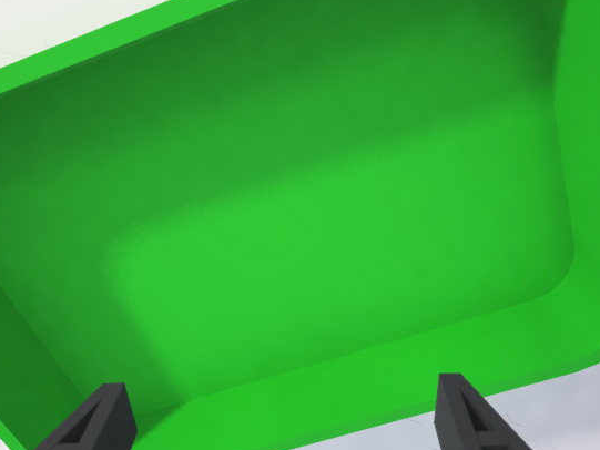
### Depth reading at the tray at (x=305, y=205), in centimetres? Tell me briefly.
19.9cm from the camera.

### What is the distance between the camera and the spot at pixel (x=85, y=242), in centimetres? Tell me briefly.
20.8cm or so.

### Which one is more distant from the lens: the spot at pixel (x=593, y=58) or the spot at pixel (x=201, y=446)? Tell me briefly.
The spot at pixel (x=201, y=446), by depth.

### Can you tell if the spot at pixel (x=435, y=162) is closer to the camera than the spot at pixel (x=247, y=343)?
yes

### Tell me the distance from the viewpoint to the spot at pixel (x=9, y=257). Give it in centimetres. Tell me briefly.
Depth: 21.1cm.

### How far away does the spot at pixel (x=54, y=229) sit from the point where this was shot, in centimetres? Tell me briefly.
Somewhere near 20.5cm.

